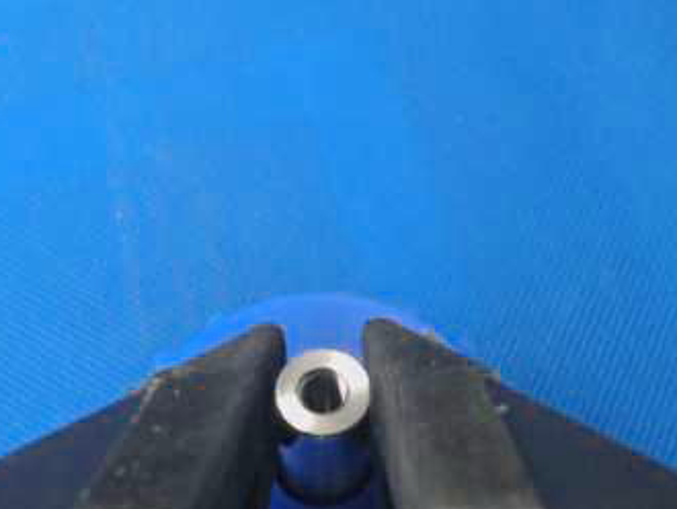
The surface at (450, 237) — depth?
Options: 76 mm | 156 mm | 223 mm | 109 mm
223 mm

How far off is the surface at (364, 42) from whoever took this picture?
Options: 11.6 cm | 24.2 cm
24.2 cm

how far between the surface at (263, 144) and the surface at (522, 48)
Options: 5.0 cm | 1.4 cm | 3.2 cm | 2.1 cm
5.0 cm

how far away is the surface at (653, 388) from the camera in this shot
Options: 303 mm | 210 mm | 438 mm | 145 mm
210 mm

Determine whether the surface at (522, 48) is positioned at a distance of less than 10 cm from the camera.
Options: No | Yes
No

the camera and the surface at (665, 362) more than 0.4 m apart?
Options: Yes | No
No

